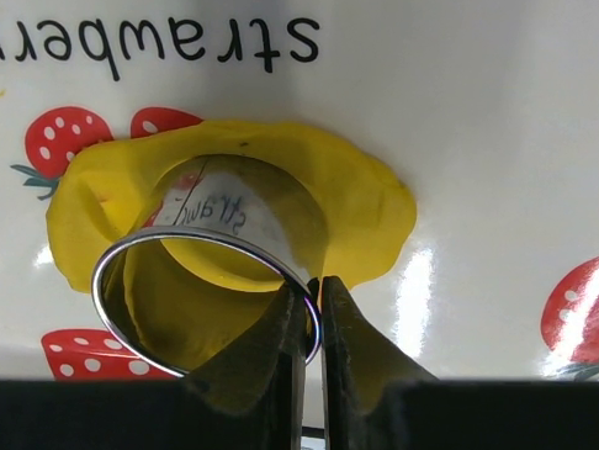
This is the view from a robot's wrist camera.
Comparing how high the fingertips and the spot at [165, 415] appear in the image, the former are higher.
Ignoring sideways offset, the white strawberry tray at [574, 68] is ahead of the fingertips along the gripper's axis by 2.7 cm.
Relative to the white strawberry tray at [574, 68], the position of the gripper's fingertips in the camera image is lower.
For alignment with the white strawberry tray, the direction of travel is right.
